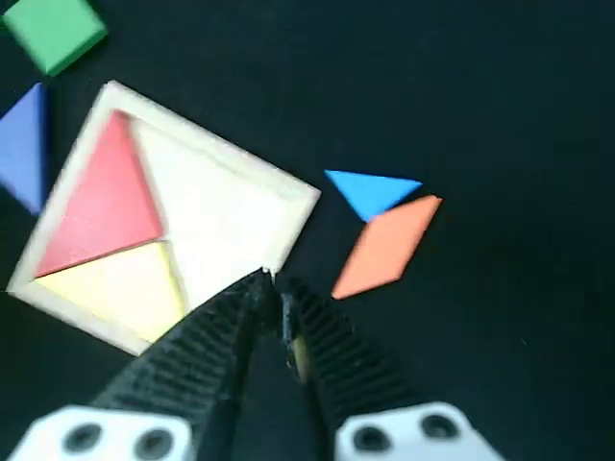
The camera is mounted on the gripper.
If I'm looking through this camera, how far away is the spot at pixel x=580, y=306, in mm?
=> roughly 241mm
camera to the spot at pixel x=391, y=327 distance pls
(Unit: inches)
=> roughly 9.5in
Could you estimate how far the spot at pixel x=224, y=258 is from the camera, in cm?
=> roughly 23.5cm
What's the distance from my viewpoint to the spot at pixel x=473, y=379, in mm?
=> roughly 245mm
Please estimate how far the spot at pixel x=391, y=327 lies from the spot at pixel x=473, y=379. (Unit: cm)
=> roughly 5.5cm
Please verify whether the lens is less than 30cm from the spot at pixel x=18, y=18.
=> yes
